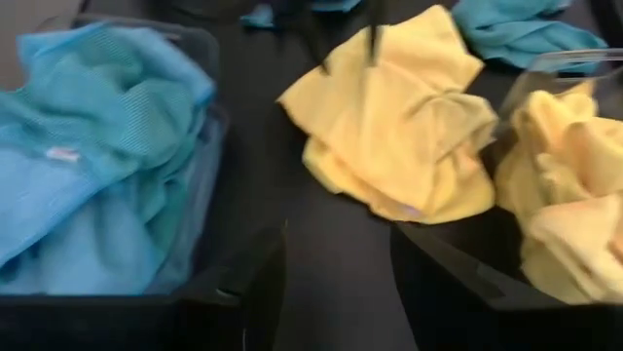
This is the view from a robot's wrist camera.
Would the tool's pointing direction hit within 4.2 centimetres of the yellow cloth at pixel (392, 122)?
no
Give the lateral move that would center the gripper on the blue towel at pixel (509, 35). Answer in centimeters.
23.3 to the right
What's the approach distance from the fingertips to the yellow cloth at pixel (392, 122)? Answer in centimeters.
24.1
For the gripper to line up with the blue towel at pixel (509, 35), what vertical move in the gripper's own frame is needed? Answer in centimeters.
8.5 up
